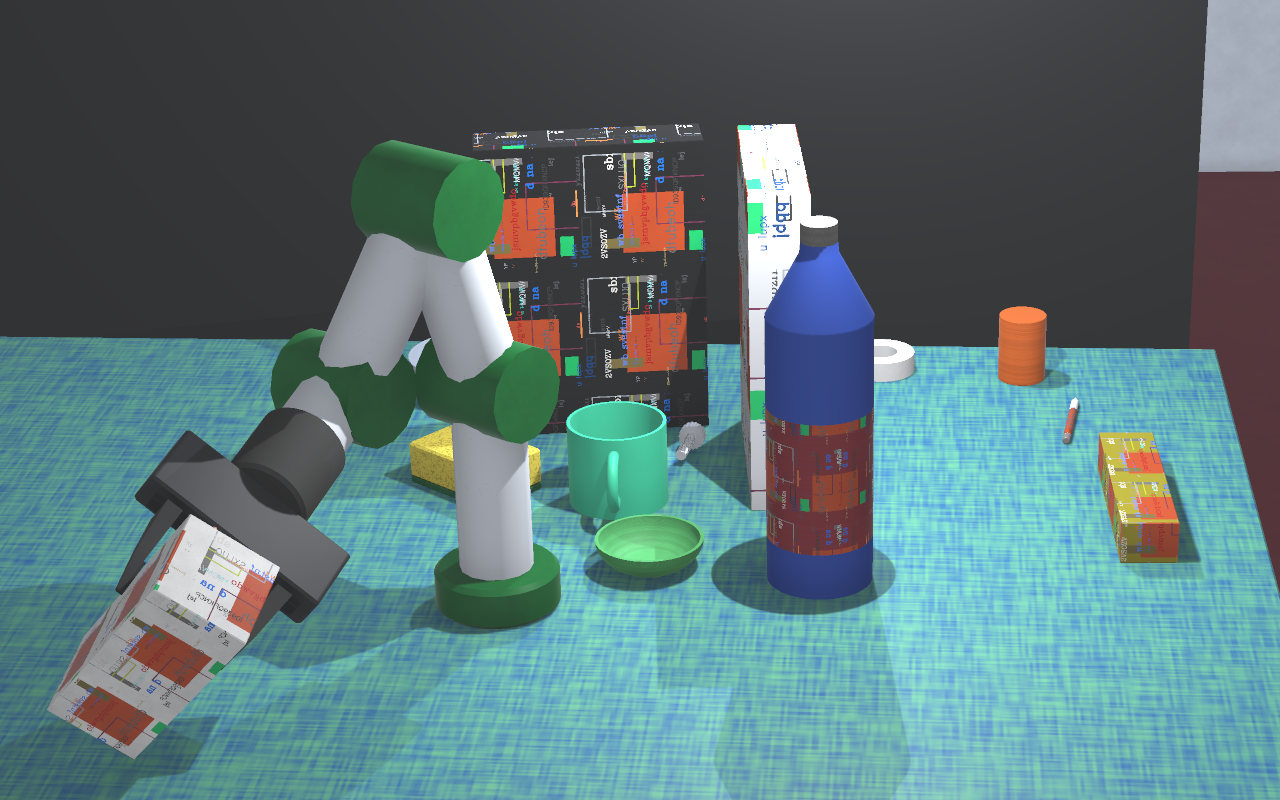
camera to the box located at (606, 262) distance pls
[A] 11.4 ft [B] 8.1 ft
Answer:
B
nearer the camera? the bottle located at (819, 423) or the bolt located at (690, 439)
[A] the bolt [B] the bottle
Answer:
B
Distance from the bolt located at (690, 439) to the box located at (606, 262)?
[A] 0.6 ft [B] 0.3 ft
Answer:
A
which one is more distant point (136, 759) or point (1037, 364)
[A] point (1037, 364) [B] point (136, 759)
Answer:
A
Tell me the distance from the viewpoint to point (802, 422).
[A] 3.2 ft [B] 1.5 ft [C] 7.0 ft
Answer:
C
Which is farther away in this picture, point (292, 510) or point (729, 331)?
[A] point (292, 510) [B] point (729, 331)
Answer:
B
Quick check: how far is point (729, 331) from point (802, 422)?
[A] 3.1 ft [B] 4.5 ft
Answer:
A
